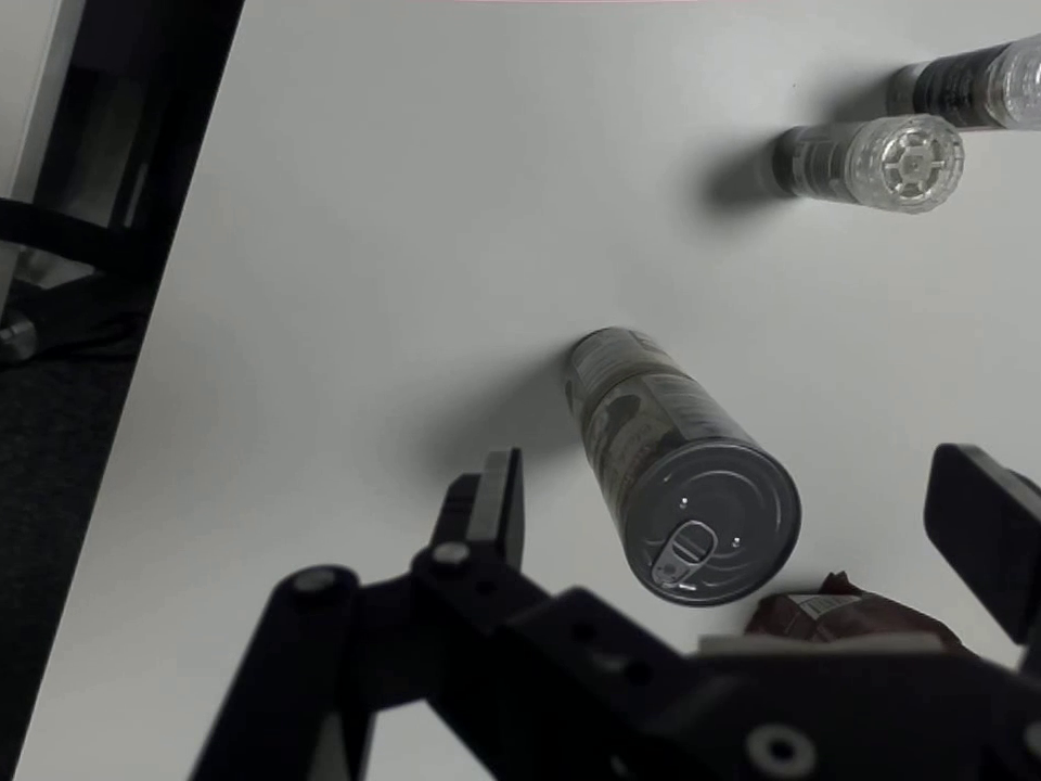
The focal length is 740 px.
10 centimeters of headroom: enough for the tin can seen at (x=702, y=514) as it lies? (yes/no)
No.
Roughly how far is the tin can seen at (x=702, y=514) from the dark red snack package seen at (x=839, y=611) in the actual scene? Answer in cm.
28.1
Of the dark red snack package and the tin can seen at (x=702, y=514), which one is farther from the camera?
dark red snack package
